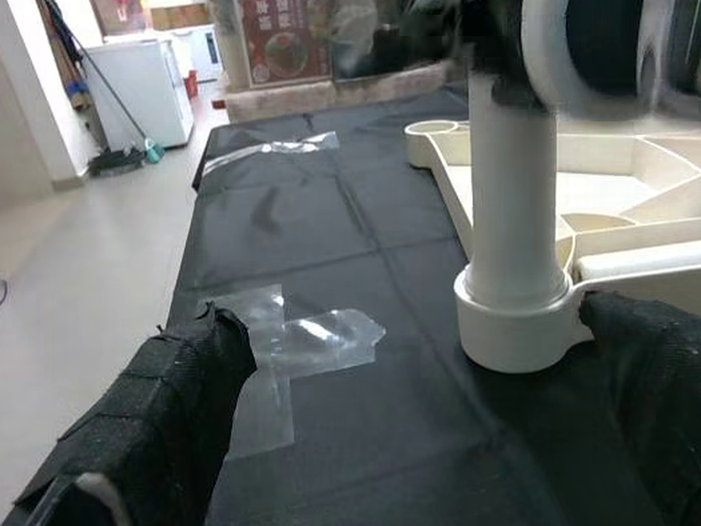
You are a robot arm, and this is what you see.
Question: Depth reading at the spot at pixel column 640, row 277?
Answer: 24.3 cm

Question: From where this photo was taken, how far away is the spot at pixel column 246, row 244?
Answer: 44.4 cm

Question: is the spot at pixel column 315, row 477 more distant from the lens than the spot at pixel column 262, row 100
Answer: no

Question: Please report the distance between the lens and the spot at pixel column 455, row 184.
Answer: 41.8 cm

